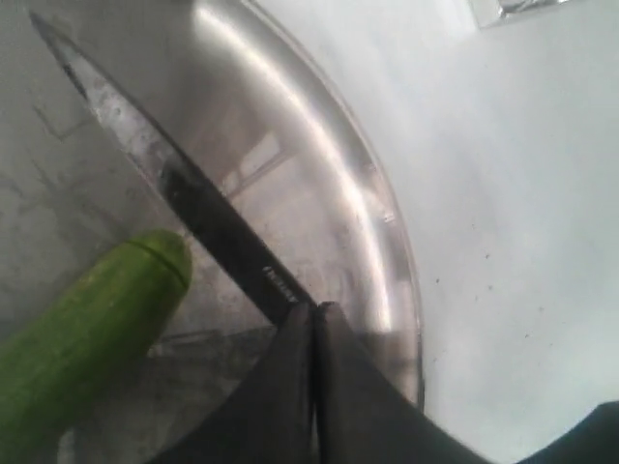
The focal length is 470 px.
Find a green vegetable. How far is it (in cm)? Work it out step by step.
Pixel: (92, 333)
Endpoints: (49, 308), (113, 373)
Span in the image = √((113 − 49)² + (373 − 308)²) = 91 px
Real span ≈ 2.4 cm
Depth = focal length × real span / span in the image = 470 × 2.4 / 91 = 12.4 cm
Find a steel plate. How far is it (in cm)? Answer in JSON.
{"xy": [319, 135], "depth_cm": 19.2}
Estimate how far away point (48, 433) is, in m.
0.119
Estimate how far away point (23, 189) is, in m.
0.137
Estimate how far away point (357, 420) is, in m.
0.069
